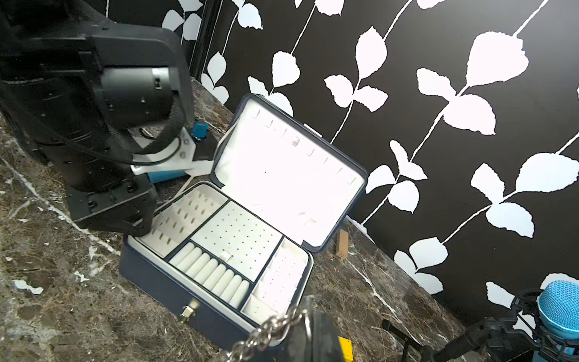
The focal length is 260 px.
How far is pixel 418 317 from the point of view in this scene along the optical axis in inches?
21.62

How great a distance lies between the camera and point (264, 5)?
2.334ft

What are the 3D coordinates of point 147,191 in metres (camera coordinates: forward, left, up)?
(0.253, 0.132, -0.009)

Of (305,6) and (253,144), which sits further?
(305,6)

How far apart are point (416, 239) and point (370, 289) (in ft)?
0.605

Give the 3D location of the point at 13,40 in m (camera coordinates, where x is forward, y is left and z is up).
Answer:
(0.155, 0.153, 0.073)

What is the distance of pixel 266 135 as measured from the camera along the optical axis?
16.33 inches

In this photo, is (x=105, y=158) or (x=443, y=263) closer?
(x=105, y=158)

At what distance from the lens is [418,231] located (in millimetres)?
620

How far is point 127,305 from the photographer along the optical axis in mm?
339

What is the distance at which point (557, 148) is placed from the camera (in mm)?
444

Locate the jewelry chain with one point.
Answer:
[251,345]

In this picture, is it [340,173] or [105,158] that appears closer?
[105,158]

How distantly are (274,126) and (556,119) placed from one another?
51.6 centimetres

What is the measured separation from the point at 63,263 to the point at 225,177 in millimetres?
223

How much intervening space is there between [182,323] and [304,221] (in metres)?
0.208

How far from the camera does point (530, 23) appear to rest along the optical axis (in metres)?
0.427

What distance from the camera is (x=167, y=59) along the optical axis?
179mm
